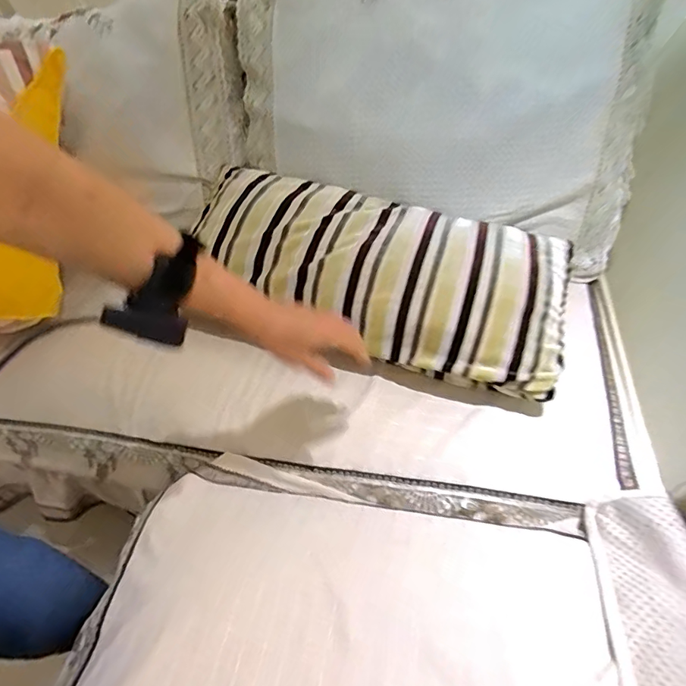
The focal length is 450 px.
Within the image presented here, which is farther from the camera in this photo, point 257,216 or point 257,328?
point 257,216

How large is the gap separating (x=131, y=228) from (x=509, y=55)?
70.5 centimetres

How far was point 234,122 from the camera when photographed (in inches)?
36.10

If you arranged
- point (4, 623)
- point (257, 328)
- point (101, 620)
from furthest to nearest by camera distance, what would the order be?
point (101, 620)
point (4, 623)
point (257, 328)

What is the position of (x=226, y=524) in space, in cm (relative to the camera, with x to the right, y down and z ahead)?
(-15.6, 24.4, 60.8)

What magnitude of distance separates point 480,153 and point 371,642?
771 millimetres

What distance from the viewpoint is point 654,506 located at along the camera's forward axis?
1.826 ft

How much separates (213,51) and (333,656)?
3.264ft

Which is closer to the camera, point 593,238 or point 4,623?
point 4,623

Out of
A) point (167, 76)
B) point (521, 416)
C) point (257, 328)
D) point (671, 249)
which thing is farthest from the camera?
point (671, 249)

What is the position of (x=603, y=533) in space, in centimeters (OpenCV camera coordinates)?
(32.5, 23.7, 56.6)

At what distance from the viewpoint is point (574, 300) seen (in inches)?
34.19

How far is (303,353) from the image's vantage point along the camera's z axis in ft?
1.590

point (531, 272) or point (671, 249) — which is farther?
point (671, 249)

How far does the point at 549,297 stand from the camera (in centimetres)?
67.2

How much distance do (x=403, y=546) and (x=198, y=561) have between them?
0.837ft

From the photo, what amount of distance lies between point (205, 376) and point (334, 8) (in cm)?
70.7

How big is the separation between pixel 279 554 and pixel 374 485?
16.6cm

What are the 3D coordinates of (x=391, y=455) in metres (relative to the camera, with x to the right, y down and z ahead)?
(0.071, 0.164, 0.664)

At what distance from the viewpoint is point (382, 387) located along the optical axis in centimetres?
71.8

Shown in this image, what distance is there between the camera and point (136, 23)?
891mm

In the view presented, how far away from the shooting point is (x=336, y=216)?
29.60 inches

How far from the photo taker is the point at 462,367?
652mm
